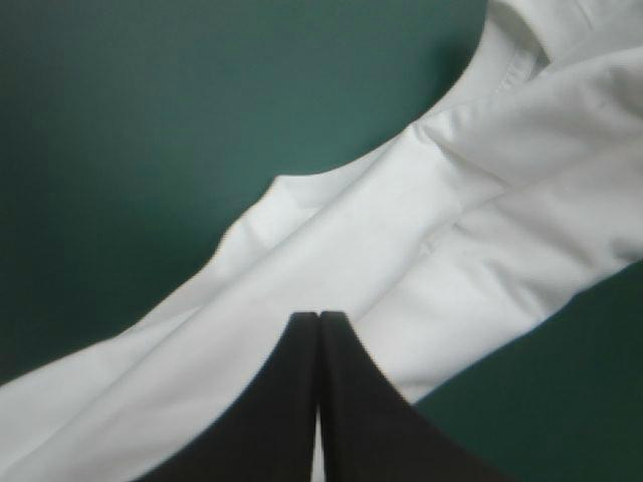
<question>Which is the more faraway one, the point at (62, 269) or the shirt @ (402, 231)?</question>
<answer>the shirt @ (402, 231)</answer>
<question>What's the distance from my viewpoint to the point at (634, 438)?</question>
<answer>266 millimeters</answer>
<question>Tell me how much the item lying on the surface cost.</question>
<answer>Can't tell from the photo.</answer>
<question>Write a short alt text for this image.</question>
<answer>Wrinkled white cloth on a dark green surface, seen from above a gripper.</answer>
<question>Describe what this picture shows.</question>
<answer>A crumpled piece of white fabric lies across a dark green surface, with the dark pointed tip of a gripper at the bottom of the view.</answer>
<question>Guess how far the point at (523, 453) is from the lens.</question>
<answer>251 millimeters</answer>
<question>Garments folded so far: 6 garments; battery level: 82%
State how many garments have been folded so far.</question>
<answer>6 garments have been folded so far.</answer>
